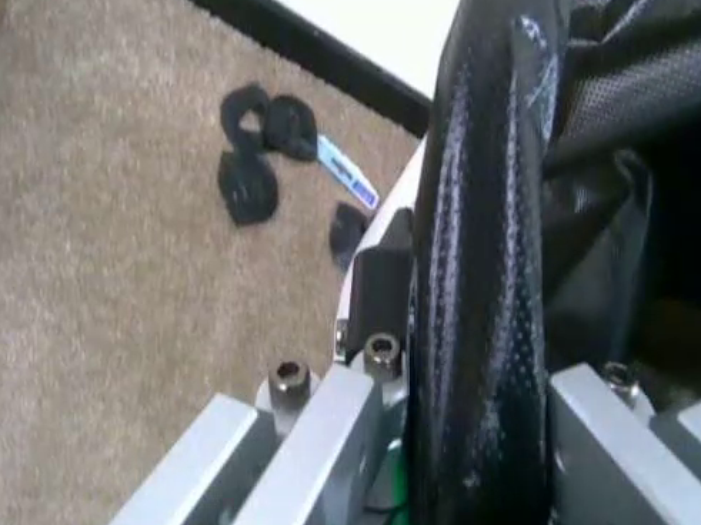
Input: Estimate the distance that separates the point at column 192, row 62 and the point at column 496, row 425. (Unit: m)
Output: around 0.478 m
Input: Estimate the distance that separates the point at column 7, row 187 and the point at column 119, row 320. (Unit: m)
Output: around 0.115 m
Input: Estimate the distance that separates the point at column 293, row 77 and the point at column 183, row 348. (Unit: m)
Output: around 0.262 m
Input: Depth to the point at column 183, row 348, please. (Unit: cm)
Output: around 42.6 cm
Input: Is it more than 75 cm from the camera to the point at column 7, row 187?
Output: no
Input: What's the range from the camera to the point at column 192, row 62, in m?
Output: around 0.481 m
